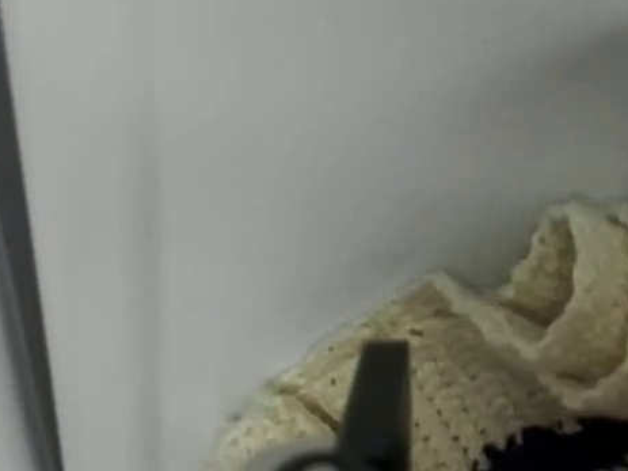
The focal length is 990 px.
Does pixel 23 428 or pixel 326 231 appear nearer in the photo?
pixel 326 231

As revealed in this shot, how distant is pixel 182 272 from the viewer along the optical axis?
0.31m

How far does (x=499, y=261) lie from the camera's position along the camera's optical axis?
294 mm

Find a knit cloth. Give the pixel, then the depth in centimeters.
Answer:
[480, 380], 31.9 centimeters

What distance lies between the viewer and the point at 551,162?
0.26 metres

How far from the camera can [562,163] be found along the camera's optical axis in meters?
0.27

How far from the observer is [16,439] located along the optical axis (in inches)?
14.76

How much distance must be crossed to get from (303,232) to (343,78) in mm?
57

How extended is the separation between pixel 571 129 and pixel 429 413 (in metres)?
0.12

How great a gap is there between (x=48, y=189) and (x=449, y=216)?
109 millimetres

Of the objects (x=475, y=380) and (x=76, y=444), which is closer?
(x=475, y=380)

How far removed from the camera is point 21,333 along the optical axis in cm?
33.6

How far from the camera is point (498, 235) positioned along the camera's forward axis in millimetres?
287

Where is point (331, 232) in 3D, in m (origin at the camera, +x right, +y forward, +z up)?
(0.006, 0.290, 0.001)

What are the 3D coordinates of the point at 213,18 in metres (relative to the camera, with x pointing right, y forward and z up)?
(-0.022, 0.241, 0.050)

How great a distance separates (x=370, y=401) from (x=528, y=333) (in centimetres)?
16.6

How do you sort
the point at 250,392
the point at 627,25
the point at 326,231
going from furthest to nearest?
the point at 250,392 > the point at 326,231 > the point at 627,25

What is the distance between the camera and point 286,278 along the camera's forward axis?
0.31 metres
